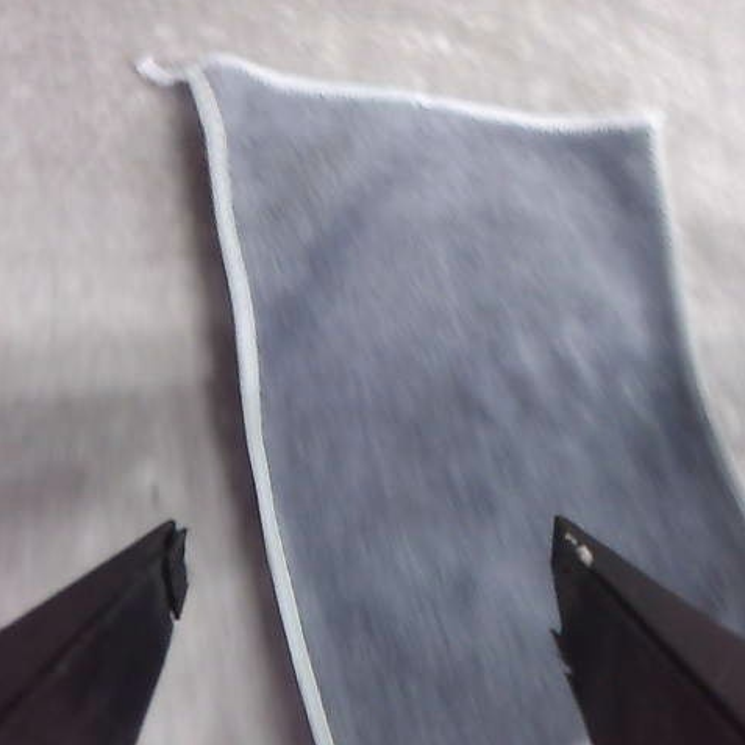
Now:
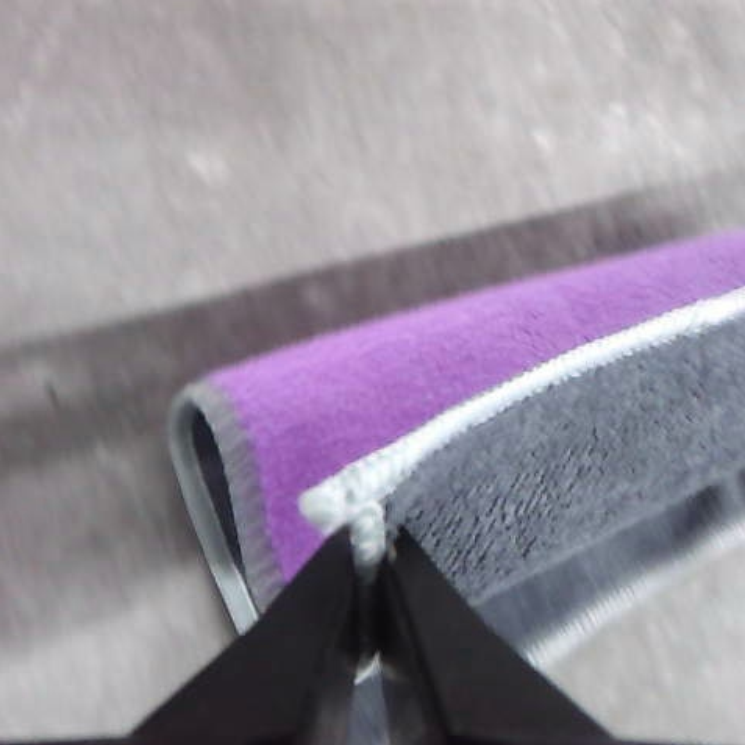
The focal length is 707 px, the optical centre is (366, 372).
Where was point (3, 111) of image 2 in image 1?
[146, 268]
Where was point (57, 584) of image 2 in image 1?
hidden
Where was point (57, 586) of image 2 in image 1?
hidden
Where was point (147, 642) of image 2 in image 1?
[201, 718]
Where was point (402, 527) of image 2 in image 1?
on the gripper
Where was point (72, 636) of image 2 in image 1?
hidden
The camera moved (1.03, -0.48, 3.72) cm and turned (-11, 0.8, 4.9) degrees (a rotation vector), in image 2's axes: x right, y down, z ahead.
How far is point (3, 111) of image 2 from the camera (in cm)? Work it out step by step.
In image 1: (146, 268)
Lens distortion: small
With the camera's turn undone = (146, 268) rotated by (11, -0.8, -4.9) degrees = (110, 144)
Parallax in x = 110 − 3 = 107 px
Pixels from centre = 110 − 366 = -256 px
Depth = (focal length × move right − pixels from centre × move ahead) ÷ parallax = (707 × 1.03 − (-256) × 3.72) ÷ 107 = (728.21 − (-952.32)) ÷ 107 = 1680.53 ÷ 107 = 15.7 cm
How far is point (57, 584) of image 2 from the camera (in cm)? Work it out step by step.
In image 1: hidden, so can't triangulate
Depth ≈ 15.3 cm
